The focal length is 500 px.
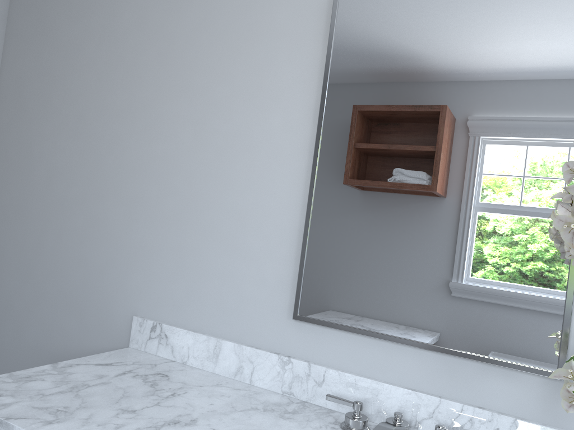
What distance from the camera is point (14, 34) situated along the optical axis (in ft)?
7.23

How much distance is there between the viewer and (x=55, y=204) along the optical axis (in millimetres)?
1993

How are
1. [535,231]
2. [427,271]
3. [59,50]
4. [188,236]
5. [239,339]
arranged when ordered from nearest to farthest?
[535,231] → [427,271] → [239,339] → [188,236] → [59,50]

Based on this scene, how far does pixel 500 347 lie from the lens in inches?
46.8

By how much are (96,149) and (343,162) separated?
40.5 inches

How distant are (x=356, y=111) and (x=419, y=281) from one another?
50 centimetres

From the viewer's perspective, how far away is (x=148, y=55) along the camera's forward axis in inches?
71.8

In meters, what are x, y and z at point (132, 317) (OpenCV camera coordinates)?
(-0.55, 0.36, 1.76)

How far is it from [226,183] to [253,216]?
0.15 metres

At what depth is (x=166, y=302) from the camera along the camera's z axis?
1696 mm

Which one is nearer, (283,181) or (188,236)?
(283,181)

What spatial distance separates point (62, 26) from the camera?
2059mm

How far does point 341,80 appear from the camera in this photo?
1.43m

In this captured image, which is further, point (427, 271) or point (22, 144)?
point (22, 144)

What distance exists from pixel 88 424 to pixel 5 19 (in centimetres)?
194

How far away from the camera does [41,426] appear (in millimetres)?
1055

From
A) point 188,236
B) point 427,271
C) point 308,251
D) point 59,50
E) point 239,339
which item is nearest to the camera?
point 427,271

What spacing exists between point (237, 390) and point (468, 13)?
121cm

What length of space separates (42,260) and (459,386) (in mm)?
1622

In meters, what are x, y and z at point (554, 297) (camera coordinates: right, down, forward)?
(0.62, 0.19, 1.15)

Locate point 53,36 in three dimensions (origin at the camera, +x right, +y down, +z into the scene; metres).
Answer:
(-0.98, -0.75, 2.08)

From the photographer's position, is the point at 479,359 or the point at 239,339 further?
the point at 239,339

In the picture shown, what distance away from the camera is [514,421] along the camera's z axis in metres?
1.17
